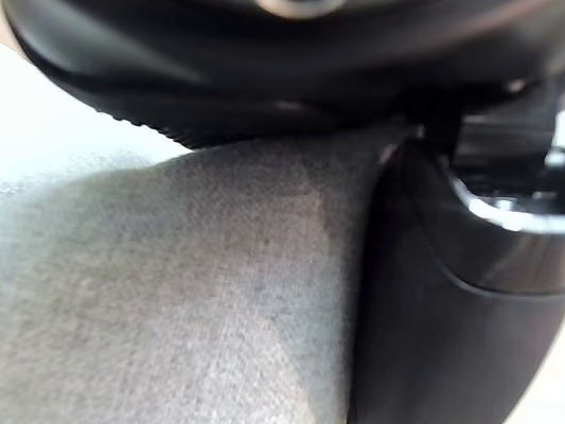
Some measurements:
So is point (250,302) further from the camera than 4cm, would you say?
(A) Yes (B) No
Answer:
A
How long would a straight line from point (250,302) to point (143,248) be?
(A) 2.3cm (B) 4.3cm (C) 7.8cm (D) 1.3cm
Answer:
A
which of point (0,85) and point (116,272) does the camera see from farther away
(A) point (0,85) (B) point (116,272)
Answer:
A
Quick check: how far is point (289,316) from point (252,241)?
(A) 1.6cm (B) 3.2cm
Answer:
A
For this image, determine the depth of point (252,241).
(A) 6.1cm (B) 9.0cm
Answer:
A
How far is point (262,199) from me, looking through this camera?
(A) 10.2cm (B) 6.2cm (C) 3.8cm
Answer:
B
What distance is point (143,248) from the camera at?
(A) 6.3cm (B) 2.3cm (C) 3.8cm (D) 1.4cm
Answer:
A
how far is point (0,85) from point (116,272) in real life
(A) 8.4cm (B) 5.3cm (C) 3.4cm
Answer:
A
